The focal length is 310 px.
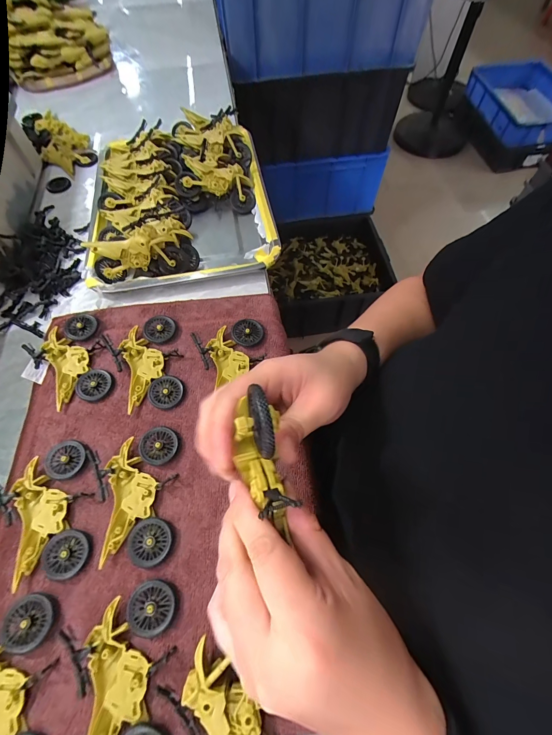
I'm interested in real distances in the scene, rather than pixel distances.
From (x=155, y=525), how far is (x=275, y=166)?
1.137 m

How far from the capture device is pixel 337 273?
46.44 inches

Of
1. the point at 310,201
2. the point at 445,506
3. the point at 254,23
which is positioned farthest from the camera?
the point at 310,201

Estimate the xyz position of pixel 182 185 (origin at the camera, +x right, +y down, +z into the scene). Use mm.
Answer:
(-139, -271, 466)

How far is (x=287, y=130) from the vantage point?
0.954m

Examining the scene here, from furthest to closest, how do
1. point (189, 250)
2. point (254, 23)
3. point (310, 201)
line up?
1. point (310, 201)
2. point (254, 23)
3. point (189, 250)

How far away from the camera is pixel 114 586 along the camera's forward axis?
26.7 centimetres

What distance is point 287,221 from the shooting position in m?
1.299

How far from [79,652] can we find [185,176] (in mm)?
547

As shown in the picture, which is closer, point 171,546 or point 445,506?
point 445,506

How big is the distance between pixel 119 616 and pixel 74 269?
416 millimetres

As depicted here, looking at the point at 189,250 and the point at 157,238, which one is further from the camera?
the point at 189,250

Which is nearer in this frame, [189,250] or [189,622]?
[189,622]

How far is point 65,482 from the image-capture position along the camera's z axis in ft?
0.998

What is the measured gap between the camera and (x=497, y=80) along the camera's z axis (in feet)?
6.429

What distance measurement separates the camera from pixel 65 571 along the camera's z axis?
267mm

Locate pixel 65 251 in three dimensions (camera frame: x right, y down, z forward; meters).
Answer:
(-0.302, -0.167, 0.450)

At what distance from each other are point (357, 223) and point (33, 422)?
1.277m

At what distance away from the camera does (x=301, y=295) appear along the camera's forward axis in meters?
1.145

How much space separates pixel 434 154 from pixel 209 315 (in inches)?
100.14

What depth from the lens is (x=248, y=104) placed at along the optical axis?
85.4 centimetres

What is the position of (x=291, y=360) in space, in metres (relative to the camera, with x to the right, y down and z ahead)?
(0.011, -0.005, 0.216)

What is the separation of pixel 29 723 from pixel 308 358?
0.333 meters
